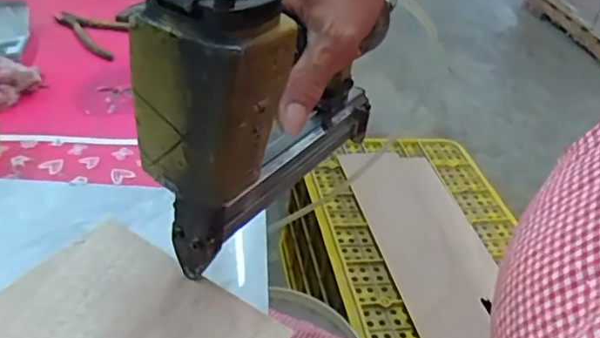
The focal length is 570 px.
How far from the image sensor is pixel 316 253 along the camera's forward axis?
1.08 metres

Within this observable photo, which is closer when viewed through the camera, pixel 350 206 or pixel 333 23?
pixel 333 23

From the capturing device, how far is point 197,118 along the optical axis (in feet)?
0.81

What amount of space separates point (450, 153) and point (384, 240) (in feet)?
1.21

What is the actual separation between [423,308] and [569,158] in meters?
0.75

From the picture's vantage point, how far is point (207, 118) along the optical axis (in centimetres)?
24.4

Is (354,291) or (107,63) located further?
(354,291)

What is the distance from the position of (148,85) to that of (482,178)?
3.740 ft

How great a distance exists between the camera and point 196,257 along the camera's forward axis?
317mm

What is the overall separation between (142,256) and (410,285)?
727 mm

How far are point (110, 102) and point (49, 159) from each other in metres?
0.12

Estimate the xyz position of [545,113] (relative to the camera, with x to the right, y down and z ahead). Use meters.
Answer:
(1.006, -0.228, 2.371)

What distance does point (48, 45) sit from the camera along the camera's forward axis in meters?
0.71

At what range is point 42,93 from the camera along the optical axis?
64.8 centimetres

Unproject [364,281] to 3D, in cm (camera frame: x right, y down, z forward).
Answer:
(11.0, 19.3, 99.4)

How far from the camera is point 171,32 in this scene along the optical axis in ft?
0.76

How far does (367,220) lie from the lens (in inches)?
43.99

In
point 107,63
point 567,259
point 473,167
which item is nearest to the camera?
point 567,259

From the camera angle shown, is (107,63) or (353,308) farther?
(353,308)

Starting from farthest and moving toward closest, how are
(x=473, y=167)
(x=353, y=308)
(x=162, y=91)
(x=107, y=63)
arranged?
(x=473, y=167)
(x=353, y=308)
(x=107, y=63)
(x=162, y=91)

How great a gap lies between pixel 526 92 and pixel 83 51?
215.4cm

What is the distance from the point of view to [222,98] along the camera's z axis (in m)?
0.23

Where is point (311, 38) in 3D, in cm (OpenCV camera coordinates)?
(0.6, -6.9, 30.3)
